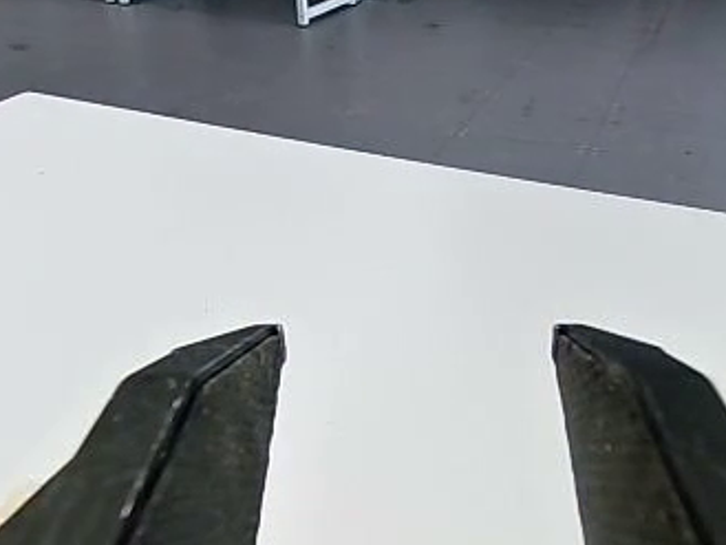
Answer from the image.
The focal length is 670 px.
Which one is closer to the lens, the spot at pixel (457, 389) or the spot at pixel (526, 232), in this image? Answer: The spot at pixel (457, 389)
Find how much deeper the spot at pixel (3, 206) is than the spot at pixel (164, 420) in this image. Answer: ~41.6 centimeters
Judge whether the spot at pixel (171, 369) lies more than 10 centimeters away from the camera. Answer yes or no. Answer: No
